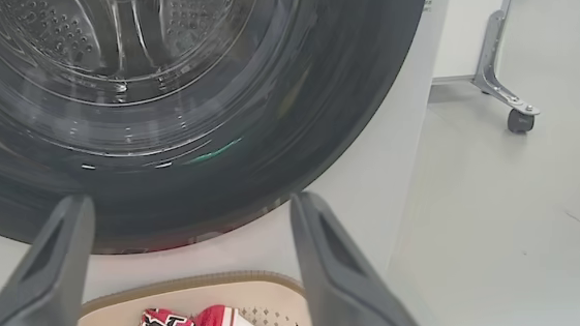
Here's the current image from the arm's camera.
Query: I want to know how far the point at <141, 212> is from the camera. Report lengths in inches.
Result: 17.1 in
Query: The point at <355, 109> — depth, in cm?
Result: 43.5 cm
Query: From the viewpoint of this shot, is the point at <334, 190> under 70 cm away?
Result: Yes
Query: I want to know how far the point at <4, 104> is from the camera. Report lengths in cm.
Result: 38.7 cm
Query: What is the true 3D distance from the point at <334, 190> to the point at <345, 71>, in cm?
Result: 15.8 cm
